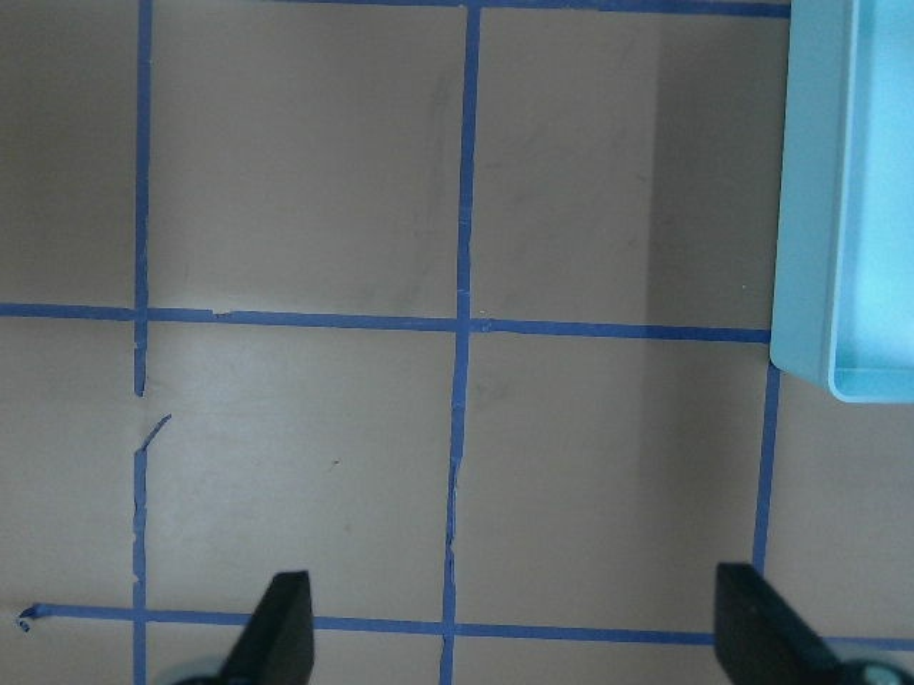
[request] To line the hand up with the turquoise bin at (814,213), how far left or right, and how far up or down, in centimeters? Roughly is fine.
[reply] right by 22 centimetres, up by 12 centimetres
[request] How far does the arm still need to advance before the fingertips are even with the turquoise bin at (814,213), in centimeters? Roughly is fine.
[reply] about 29 centimetres
